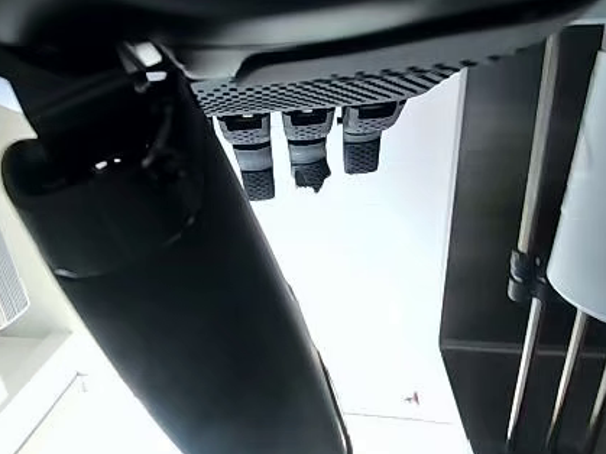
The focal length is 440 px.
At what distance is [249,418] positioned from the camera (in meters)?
0.07

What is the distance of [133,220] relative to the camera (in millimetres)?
58

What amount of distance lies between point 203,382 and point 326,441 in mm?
31

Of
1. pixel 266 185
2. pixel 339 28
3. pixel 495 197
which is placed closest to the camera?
pixel 339 28

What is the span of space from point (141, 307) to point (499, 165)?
0.42 meters

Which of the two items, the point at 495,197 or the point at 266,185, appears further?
the point at 495,197

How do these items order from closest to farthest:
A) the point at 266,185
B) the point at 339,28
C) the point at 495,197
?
the point at 339,28 → the point at 266,185 → the point at 495,197

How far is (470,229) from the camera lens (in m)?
0.46

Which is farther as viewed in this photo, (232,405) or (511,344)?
(511,344)

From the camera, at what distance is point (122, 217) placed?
0.06 metres

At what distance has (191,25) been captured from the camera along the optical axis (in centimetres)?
5.0

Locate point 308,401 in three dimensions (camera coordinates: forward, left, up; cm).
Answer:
(7.8, -0.1, -3.1)

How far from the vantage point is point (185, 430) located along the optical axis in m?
0.07

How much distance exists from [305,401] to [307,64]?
5.6 cm

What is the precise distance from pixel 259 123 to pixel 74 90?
0.10 meters

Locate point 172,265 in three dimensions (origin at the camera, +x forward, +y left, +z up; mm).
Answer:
(63, 19, -6)

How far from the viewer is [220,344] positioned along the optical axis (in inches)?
2.69

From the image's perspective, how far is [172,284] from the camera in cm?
6.4

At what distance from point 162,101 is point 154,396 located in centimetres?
4.8

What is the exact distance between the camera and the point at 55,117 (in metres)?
0.05

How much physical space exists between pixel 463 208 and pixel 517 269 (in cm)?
13.3

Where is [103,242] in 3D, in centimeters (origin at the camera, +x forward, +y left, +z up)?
(5.9, 2.8, -0.2)
